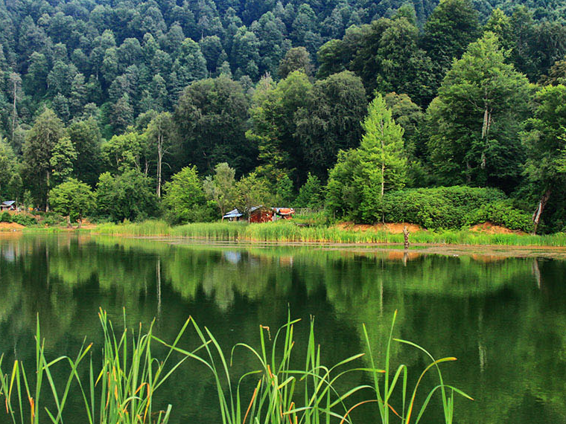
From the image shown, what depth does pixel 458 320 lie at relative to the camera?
34.7ft

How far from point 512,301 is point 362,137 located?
116 ft

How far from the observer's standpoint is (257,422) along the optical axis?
3.09 meters

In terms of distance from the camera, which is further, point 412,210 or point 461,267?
point 412,210

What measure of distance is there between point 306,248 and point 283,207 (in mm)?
20169

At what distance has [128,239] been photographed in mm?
44108

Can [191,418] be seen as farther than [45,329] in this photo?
No

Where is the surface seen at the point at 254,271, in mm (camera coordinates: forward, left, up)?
(18888, 921, -1922)

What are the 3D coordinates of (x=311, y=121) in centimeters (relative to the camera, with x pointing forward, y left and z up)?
(5356, -251, 796)

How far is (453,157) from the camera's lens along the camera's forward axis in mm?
43815

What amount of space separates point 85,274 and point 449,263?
13295 millimetres

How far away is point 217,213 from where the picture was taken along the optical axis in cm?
5383

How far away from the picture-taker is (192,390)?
655cm

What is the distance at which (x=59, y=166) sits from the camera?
66.7 m

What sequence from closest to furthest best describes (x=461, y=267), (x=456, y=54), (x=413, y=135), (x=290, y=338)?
(x=290, y=338)
(x=461, y=267)
(x=413, y=135)
(x=456, y=54)

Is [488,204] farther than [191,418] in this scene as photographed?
Yes

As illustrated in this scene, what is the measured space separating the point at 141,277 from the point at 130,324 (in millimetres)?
7627

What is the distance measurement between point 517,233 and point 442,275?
70.4ft

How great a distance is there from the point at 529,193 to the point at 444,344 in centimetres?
3275

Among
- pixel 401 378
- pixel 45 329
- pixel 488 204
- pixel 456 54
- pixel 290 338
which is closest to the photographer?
pixel 290 338

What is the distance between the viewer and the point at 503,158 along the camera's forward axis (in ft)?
137

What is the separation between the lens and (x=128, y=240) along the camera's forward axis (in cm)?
4165

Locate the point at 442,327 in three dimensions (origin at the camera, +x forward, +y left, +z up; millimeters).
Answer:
(9796, -2626, -1915)
